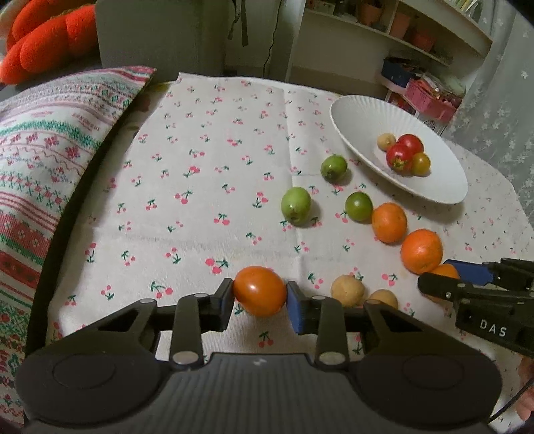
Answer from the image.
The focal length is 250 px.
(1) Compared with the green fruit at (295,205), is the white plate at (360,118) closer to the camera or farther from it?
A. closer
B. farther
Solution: B
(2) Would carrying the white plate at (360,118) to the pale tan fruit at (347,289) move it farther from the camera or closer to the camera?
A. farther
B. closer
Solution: B
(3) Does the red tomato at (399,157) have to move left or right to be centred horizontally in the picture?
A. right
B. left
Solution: B
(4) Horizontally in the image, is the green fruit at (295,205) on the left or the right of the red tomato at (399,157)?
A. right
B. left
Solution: B
